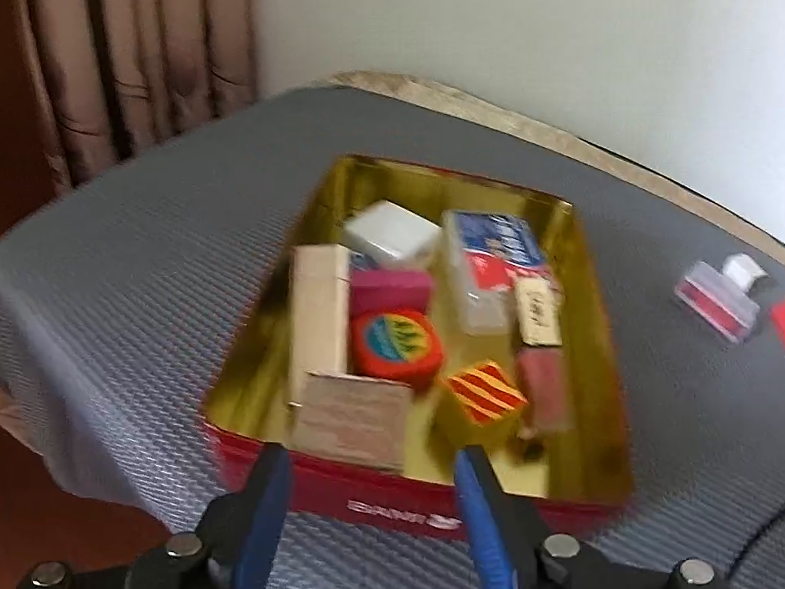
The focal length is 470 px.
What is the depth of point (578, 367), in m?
0.241
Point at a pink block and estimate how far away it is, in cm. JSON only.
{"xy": [373, 289], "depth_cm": 24.9}
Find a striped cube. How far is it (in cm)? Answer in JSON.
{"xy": [479, 407], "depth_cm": 20.2}
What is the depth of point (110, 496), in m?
0.451
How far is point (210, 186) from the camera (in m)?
0.379
